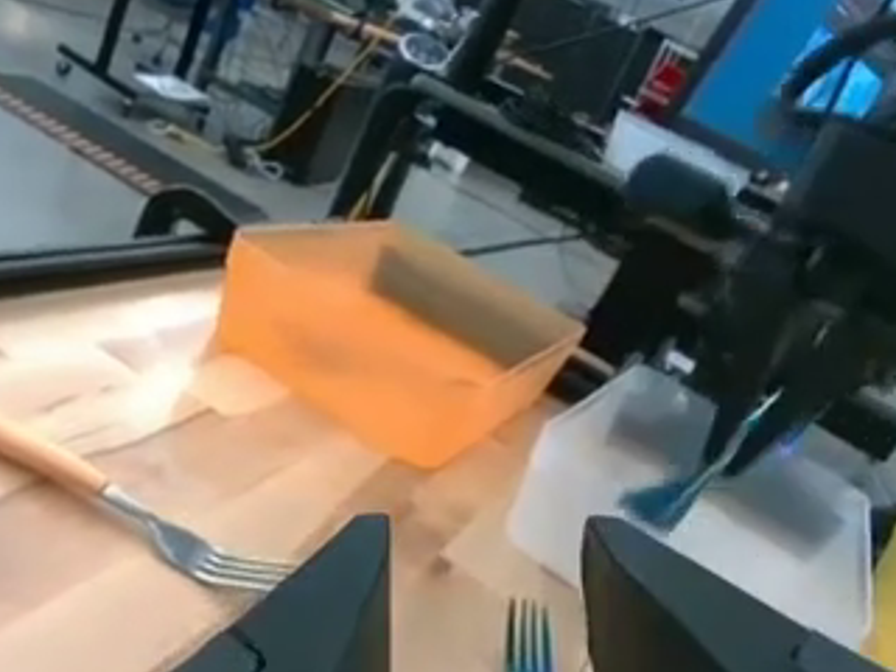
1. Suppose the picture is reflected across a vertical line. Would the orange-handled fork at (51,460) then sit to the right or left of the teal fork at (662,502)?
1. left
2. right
2
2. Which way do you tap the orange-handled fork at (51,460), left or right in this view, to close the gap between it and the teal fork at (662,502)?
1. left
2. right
2
